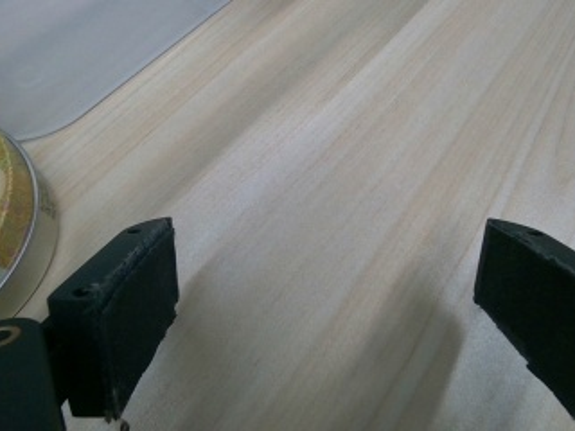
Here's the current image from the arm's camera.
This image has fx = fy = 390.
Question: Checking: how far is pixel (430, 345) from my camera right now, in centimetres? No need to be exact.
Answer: 11cm

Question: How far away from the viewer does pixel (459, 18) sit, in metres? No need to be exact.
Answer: 0.16m

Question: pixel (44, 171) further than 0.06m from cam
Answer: Yes

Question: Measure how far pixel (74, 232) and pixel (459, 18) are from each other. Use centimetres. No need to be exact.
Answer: 17cm

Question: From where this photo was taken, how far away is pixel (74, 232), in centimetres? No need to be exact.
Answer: 12cm

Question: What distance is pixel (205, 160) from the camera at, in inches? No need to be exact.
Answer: 5in

